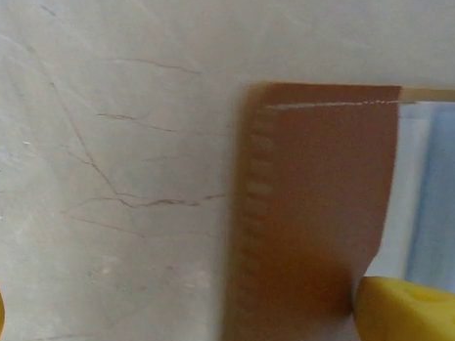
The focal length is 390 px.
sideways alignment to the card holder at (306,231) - Right 3 cm.
